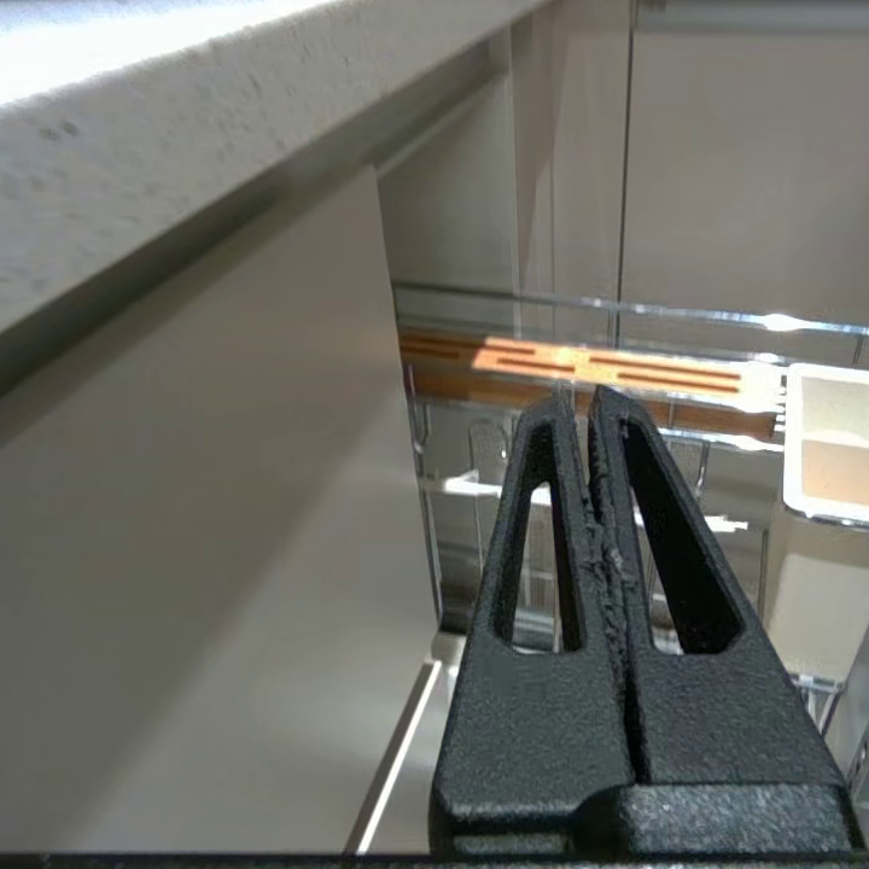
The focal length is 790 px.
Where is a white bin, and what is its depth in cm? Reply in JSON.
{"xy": [837, 538], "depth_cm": 47.1}
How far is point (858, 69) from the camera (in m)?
0.593
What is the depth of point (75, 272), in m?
0.168
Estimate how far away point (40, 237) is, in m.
0.158
